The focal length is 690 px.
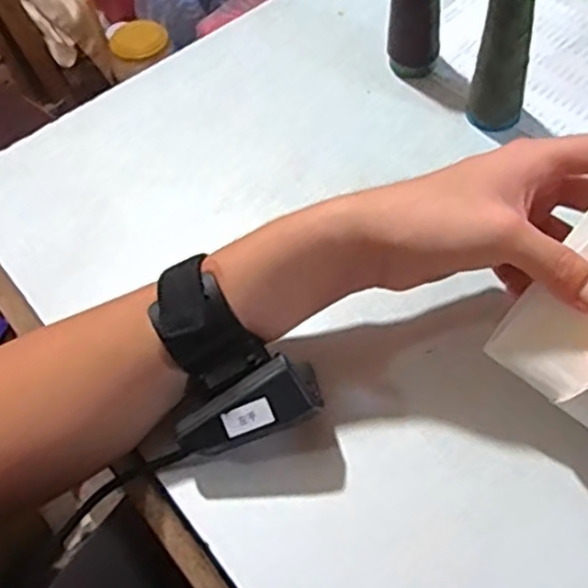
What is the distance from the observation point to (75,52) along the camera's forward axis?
4.253ft

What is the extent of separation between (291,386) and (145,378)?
68 millimetres

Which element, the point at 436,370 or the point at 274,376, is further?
the point at 436,370

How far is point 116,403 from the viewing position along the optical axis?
0.334 metres

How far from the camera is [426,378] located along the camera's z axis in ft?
1.264

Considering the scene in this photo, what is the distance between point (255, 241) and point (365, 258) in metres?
0.052

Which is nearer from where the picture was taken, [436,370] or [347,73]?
[436,370]

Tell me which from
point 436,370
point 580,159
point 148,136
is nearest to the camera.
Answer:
point 580,159

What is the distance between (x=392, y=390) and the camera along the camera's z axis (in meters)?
0.382

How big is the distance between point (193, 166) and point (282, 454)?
0.210 m

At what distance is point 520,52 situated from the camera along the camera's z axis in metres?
0.419

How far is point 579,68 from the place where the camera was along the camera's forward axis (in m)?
0.493

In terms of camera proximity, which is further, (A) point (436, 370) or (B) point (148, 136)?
(B) point (148, 136)

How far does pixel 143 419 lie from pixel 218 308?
0.074 metres

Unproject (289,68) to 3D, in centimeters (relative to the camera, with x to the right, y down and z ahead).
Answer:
(-0.3, -17.0, 51.2)

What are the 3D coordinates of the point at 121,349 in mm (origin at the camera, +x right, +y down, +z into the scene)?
(-79, 25, 329)

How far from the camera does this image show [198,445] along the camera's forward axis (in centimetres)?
34.3

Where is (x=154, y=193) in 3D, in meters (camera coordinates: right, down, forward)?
(-0.092, -0.068, 0.466)

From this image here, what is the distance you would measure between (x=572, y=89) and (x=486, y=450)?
0.282 meters

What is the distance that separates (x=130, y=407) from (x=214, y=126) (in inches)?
8.96

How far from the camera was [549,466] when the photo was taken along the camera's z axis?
0.347 metres

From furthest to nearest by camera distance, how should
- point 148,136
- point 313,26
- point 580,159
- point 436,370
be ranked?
point 313,26
point 148,136
point 436,370
point 580,159

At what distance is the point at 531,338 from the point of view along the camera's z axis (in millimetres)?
322
